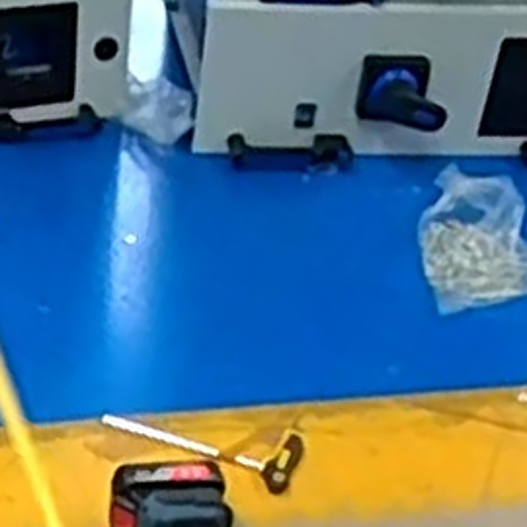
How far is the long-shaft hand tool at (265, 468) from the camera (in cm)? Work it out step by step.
Edges: (102, 425), (304, 439)
True size across the view ≈ 18.4 cm
Size in the image = √((304 - 102)² + (439 - 425)²) = 202 px
Focal length ≈ 1290 px
Distance from the camera = focal length × true size / size in the image = 1290 × 18.4 / 202 = 117.5 cm
